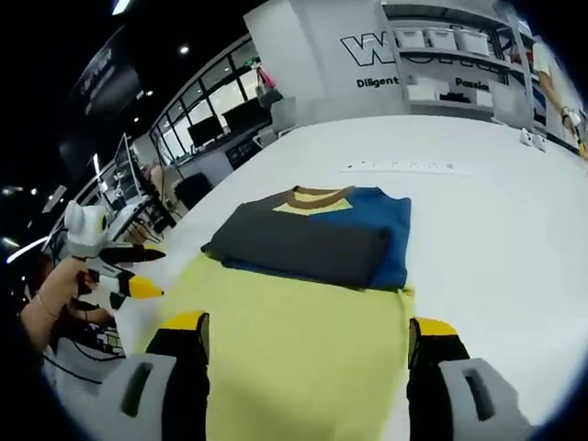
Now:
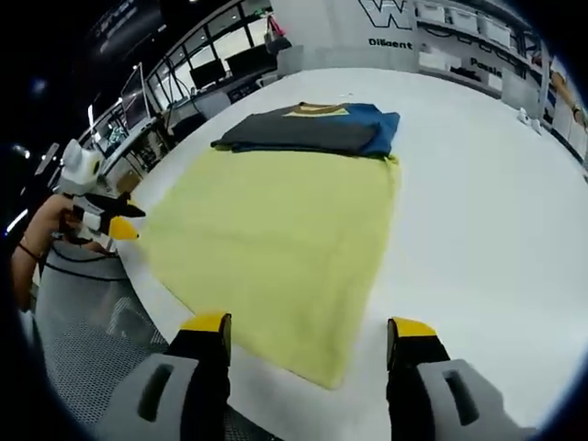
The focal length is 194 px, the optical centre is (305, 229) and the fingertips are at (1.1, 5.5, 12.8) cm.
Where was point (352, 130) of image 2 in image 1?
[356, 244]
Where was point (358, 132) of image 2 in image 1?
[364, 249]
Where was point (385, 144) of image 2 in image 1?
[398, 267]
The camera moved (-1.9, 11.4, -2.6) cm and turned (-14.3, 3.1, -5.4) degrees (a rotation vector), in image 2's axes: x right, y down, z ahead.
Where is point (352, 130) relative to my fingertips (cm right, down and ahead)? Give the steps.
Same point in image 1: (356, 244)
Lens distortion: too large to triangulate
Depth by eye ≈ 26.4 cm
Right of the camera ≈ 7.1 cm
Down from the camera ≈ -15.4 cm
From the fingertips = (right, down, depth) - fingertips = (7.1, -15.4, 26.4) - (1.1, 5.5, 12.8) = (6.0, -20.9, 13.6) cm
If I closed now, would that point be between the fingertips? no
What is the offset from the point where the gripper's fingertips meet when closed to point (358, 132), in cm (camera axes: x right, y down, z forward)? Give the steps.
Same point in image 1: (364, 249)
Lens distortion: too large to triangulate
Depth by eye ≈ 25.6 cm
Right of the camera ≈ 7.9 cm
Down from the camera ≈ -14.5 cm
From the fingertips = (right, down, depth) - fingertips = (7.9, -14.5, 25.6) - (1.1, 5.5, 12.8) = (6.8, -20.0, 12.8) cm
If I closed now, would that point be between the fingertips? no
